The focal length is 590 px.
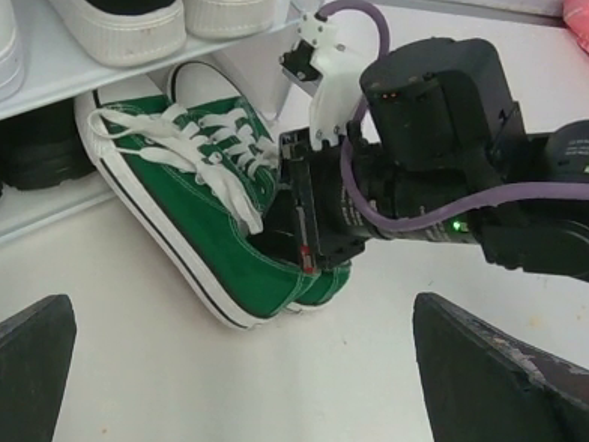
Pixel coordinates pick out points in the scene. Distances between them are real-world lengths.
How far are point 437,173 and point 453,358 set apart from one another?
8.67 inches

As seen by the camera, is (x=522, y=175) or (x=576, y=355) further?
(x=576, y=355)

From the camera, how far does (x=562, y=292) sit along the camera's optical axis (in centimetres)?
63.0

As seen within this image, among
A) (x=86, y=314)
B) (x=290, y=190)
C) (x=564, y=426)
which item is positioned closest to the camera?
(x=564, y=426)

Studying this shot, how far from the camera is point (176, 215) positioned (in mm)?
448

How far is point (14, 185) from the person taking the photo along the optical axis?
0.475 meters

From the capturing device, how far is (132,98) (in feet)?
1.545

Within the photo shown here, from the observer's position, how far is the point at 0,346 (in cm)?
10.3

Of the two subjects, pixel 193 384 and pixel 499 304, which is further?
pixel 499 304

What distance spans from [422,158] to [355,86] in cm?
8.4

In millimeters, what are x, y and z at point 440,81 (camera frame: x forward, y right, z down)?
(297, 72, -69)

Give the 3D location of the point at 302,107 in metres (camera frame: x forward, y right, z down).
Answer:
(0.645, 0.008, -0.123)

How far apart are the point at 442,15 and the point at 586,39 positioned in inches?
8.35

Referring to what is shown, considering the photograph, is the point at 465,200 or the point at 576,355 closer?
the point at 465,200

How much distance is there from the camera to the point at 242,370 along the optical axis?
1.584 ft

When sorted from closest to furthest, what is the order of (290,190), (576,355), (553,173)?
(553,173), (290,190), (576,355)

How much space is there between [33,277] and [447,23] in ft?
2.012

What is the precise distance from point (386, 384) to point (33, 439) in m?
0.435

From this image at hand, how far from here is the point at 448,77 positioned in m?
0.295

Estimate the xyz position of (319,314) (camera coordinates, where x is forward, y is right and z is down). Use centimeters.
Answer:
(53.0, 2.2, 8.5)

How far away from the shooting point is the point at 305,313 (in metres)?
0.525

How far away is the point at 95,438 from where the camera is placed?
423 millimetres

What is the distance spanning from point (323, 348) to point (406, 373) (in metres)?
0.079
